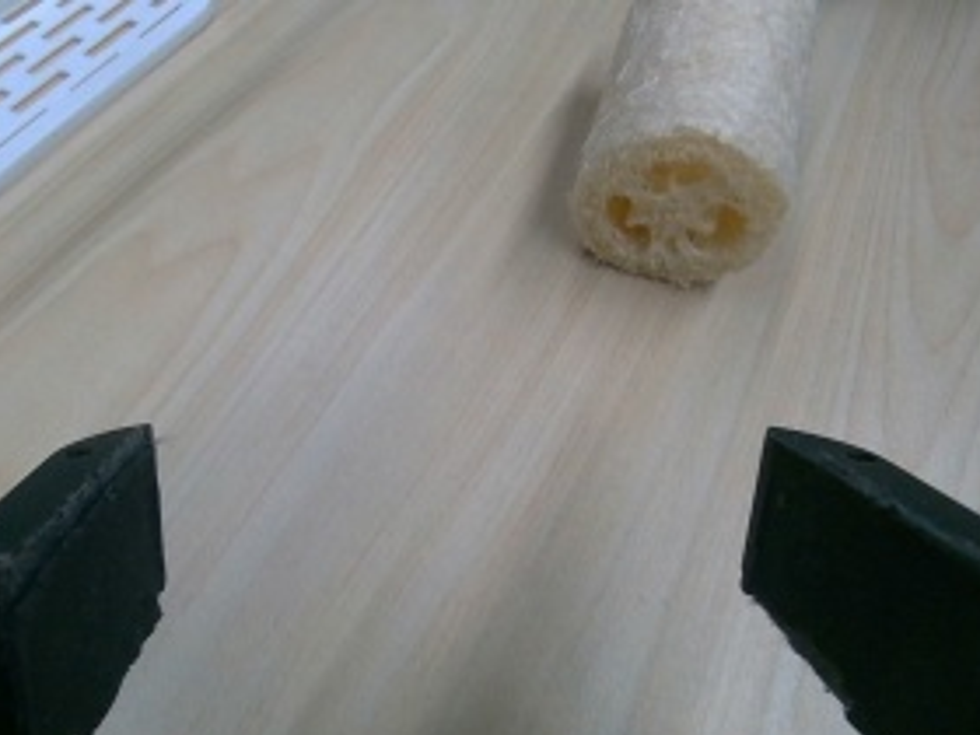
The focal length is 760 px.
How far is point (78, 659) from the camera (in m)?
0.074
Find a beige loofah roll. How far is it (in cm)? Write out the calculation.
Location: (684, 183)
Edge pixels: (596, 126), (795, 149)
Apparent span = √((795 - 596)² + (149 - 126)²) = 200 px
Physical span ≈ 4.2 cm
Distance = focal length × physical span / apparent span = 760 × 4.2 / 200 = 16.0 cm
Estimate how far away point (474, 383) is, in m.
0.177
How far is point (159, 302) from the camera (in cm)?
18.7
